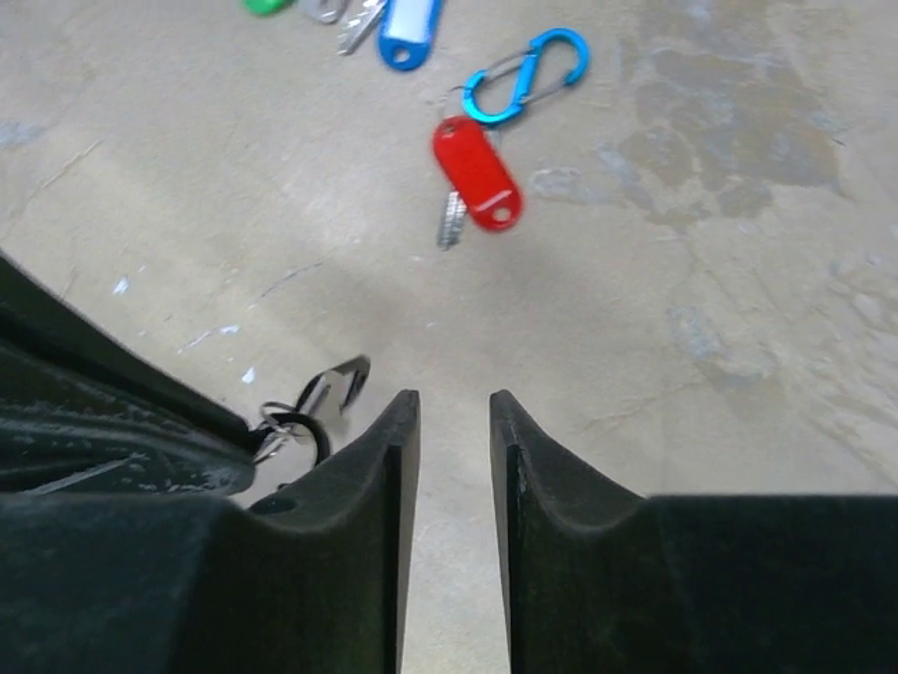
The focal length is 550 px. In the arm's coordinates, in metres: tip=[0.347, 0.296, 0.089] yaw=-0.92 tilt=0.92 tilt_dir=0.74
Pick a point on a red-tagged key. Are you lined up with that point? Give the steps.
Red-tagged key: at (469, 160)
Going straight down, the gripper lands at: (478, 386)
Offset right in the picture ≈ -0.002 m
Offset up in the picture ≈ 0.090 m
Picture right, in the arm's axes = (cos(yaw), sin(yaw)) = (cos(-0.92), sin(-0.92)) = (0.606, -0.796)
Picture up, in the arm's axes = (-sin(yaw), cos(yaw)) = (0.796, 0.606)
Move = offset right × picture right + offset up × picture up = -0.002 × (0.606, -0.796) + 0.090 × (0.796, 0.606) = (0.070, 0.056) m
New position = tip + move = (0.347, 0.296) + (0.070, 0.056) = (0.417, 0.352) m
Length of the move = √(0.070² + 0.056²) = 0.090 m
Lined up (within 0.02 m)? 0.090 ≥ 0.02, so no
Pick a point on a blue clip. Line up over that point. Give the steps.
Blue clip: at (531, 55)
Going straight down, the gripper lands at: (478, 386)
Offset right in the picture ≈ 0.022 m
Offset up in the picture ≈ 0.130 m
Picture right, in the arm's axes = (cos(yaw), sin(yaw)) = (cos(-0.92), sin(-0.92)) = (0.606, -0.796)
Picture up, in the arm's axes = (-sin(yaw), cos(yaw)) = (0.796, 0.606)
Move = offset right × picture right + offset up × picture up = 0.022 × (0.606, -0.796) + 0.130 × (0.796, 0.606) = (0.117, 0.061) m
New position = tip + move = (0.347, 0.296) + (0.117, 0.061) = (0.464, 0.357) m
Length of the move = √(0.117² + 0.061²) = 0.132 m
Lined up before moving (within 0.02 m)? 0.132 ≥ 0.02, so no
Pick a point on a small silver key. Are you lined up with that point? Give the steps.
Small silver key: at (357, 28)
Going straight down, the gripper lands at: (478, 386)
Offset right in the picture ≈ -0.048 m
Offset up in the picture ≈ 0.148 m
Picture right, in the arm's axes = (cos(yaw), sin(yaw)) = (cos(-0.92), sin(-0.92)) = (0.606, -0.796)
Picture up, in the arm's axes = (-sin(yaw), cos(yaw)) = (0.796, 0.606)
Move = offset right × picture right + offset up × picture up = -0.048 × (0.606, -0.796) + 0.148 × (0.796, 0.606) = (0.089, 0.128) m
New position = tip + move = (0.347, 0.296) + (0.089, 0.128) = (0.436, 0.424) m
Length of the move = √(0.089² + 0.128²) = 0.156 m
Lined up (within 0.02 m)? 0.156 ≥ 0.02, so no
